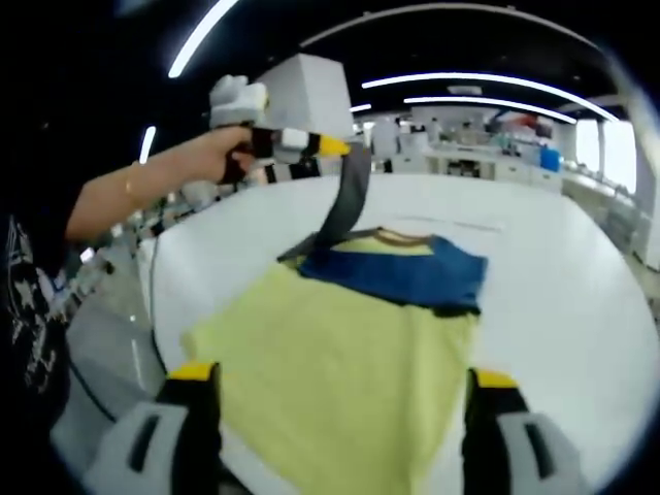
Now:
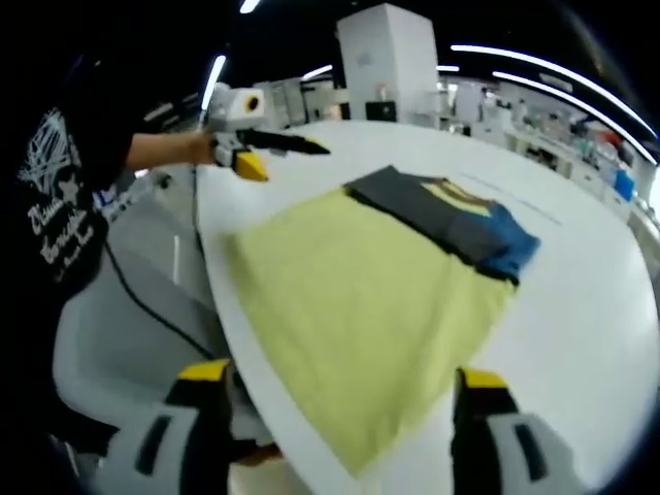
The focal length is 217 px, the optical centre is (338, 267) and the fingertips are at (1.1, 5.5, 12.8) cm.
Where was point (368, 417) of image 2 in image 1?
[377, 484]
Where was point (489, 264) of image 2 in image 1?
[445, 303]
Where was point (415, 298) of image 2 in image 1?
[382, 363]
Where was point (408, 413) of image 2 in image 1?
[415, 468]
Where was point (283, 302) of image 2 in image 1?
[252, 398]
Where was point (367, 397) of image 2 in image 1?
[369, 468]
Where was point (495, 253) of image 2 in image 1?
[448, 289]
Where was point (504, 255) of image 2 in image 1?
[457, 288]
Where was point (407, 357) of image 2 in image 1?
[394, 423]
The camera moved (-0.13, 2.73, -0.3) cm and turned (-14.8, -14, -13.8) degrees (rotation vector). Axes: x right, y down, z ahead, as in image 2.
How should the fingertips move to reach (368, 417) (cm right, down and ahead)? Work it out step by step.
Match in image 1: (377, 484)
Lens distortion: too large to triangulate
Depth by eye ≈ 13.6 cm
Right of the camera ≈ 2.3 cm
Down from the camera ≈ 11.5 cm
Offset = (right, down, depth) − fingertips = (2.3, 11.5, 13.6) − (1.1, 5.5, 12.8) = (1.2, 6.0, 0.8) cm
Between the fingers? no
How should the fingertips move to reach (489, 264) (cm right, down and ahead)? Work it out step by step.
Match in image 1: (445, 303)
Lens distortion: too large to triangulate
Depth by eye ≈ 21.5 cm
Right of the camera ≈ 18.0 cm
Down from the camera ≈ -0.3 cm
Offset = (right, down, depth) − fingertips = (18.0, -0.3, 21.5) − (1.1, 5.5, 12.8) = (16.9, -5.8, 8.7) cm
Between the fingers? no
